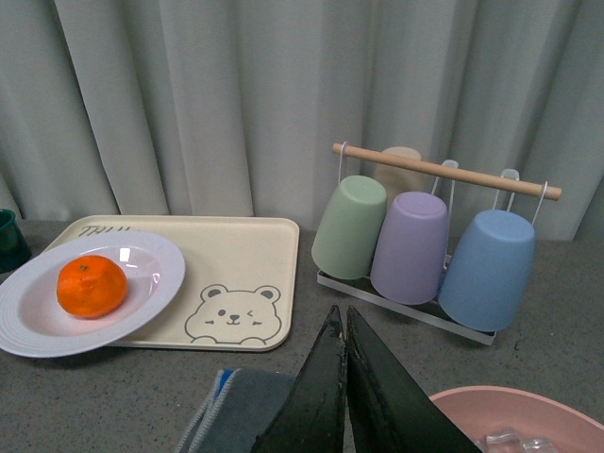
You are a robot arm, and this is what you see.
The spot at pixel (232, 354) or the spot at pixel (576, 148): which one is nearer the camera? The spot at pixel (232, 354)
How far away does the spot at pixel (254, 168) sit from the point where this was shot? About 60.8 centimeters
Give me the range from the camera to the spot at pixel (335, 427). About 6.2 centimeters
